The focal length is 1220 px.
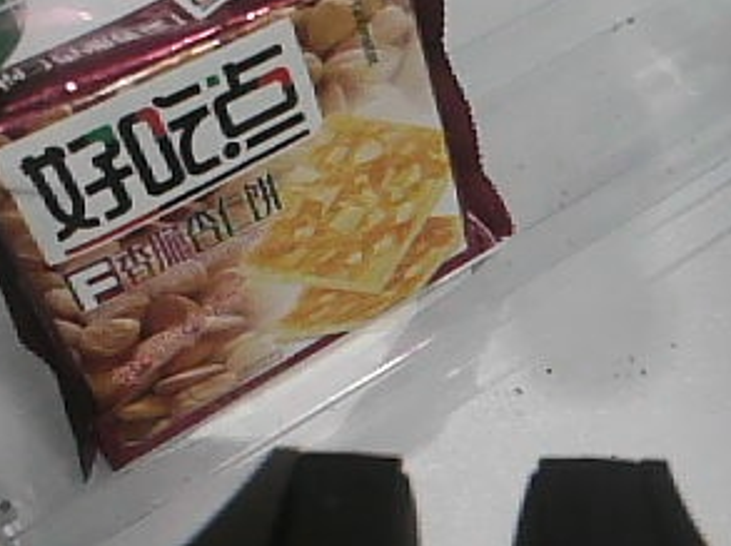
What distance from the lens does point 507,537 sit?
360 mm

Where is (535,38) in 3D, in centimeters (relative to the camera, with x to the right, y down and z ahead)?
(6.6, -9.1, 46.8)

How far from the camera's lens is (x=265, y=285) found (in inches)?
13.68

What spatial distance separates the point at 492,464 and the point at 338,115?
11.9 cm

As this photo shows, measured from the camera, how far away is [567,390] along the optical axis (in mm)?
385

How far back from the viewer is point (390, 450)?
37.8 cm

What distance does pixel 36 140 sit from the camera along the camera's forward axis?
0.966 feet

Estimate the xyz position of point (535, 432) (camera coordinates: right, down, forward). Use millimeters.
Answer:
(53, 50, 378)

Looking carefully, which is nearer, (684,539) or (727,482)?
(684,539)

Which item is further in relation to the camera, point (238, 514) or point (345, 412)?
point (345, 412)

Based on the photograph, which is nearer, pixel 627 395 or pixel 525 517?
pixel 525 517

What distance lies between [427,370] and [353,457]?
0.279m

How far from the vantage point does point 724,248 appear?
16.17 inches

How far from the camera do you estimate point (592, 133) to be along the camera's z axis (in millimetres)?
441

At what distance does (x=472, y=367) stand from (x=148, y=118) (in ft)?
0.463

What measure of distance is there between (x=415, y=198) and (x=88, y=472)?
0.405 ft

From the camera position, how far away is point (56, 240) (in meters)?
0.309

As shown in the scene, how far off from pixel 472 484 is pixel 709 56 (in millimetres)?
198

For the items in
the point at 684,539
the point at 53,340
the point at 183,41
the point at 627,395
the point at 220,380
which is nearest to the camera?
the point at 684,539

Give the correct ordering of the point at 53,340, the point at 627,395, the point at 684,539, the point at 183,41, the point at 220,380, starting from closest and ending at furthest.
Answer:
the point at 684,539
the point at 183,41
the point at 53,340
the point at 220,380
the point at 627,395

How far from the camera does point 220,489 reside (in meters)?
0.376

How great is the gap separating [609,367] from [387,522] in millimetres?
296

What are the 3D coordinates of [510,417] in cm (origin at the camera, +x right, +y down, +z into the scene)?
(4.5, 4.5, 38.1)
